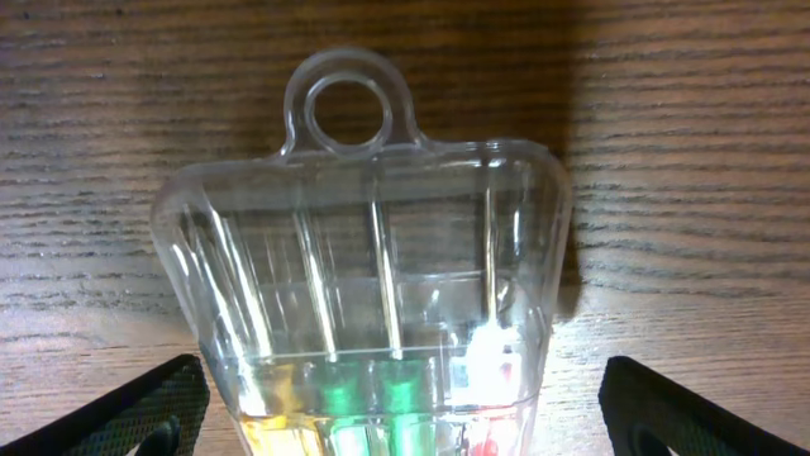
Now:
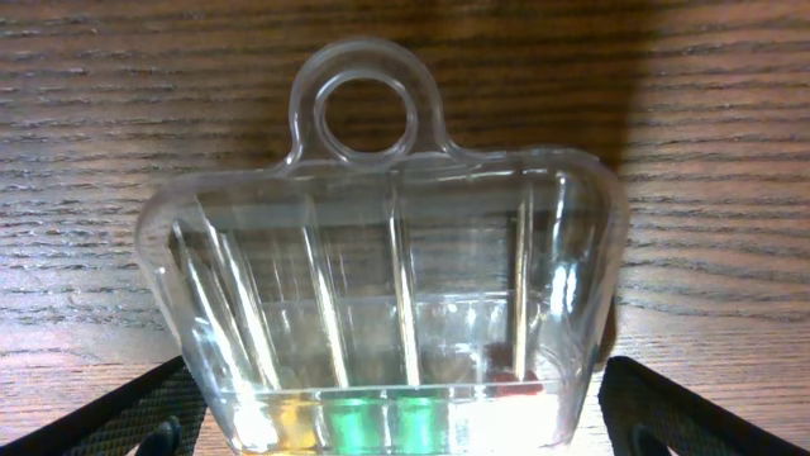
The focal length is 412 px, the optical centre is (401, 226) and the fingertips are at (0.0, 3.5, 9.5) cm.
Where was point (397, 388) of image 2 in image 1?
[380, 351]
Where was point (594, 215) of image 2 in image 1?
[547, 200]
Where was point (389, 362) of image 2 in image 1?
[375, 339]
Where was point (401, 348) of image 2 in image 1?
[385, 326]
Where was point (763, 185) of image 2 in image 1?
[696, 174]
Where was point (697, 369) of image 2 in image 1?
[653, 344]
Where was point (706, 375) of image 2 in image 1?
[662, 350]
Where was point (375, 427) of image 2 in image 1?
[360, 389]
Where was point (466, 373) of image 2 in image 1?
[444, 344]
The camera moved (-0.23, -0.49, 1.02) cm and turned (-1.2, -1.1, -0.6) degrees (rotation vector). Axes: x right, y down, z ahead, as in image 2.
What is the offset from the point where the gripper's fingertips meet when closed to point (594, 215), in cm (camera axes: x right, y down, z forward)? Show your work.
Match in image 1: (547, 200)
Lens distortion: small
Corrected for the turn = (547, 200) rotated by (1.2, 1.1, 0.6) degrees = (557, 193)
Parallax in x = 557 - 594 = -37 px
Pixels from centre = 557 - 401 = 156 px
Depth = (focal length * move right - pixels from centre * move ahead) / parallax = (412 * (-0.23) - 156 * 1.02) / (-37) = (-94.76 - 159.12) / (-37) = -253.88 / (-37) = 6.9 cm
Right of the camera = (x - centre x) * depth / focal length = (594 - 401) * 6.9 / 412 = 3.2 cm
Down from the camera = (y - centre y) * depth / focal length = (215 - 226) * 6.9 / 412 = -0.2 cm
From the fingertips = (right, down, depth) - fingertips = (3.2, -0.2, 6.9) - (0.0, 3.5, 9.5) = (3.2, -3.7, -2.6) cm
Between the fingers? no
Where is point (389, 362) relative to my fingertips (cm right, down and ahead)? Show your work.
Match in image 1: (375, 339)
Lens distortion: small
Corrected for the turn = (375, 339) rotated by (1.2, 1.1, 0.6) degrees = (382, 329)
Parallax in y = 329 - 362 = -33 px
Pixels from centre = 329 - 226 = 103 px
Depth = (focal length * move down - pixels from centre * move ahead) / parallax = (412 * (-0.49) - 103 * 1.02) / (-33) = (-201.88 - 105.06) / (-33) = -306.94 / (-33) = 9.3 cm
Right of the camera = (x - centre x) * depth / focal length = (389 - 401) * 9.3 / 412 = -0.3 cm
Down from the camera = (y - centre y) * depth / focal length = (362 - 226) * 9.3 / 412 = 3.1 cm
From the fingertips = (right, down, depth) - fingertips = (-0.3, 3.1, 9.3) - (0.0, 3.5, 9.5) = (-0.3, -0.4, -0.2) cm
Between the fingers? yes
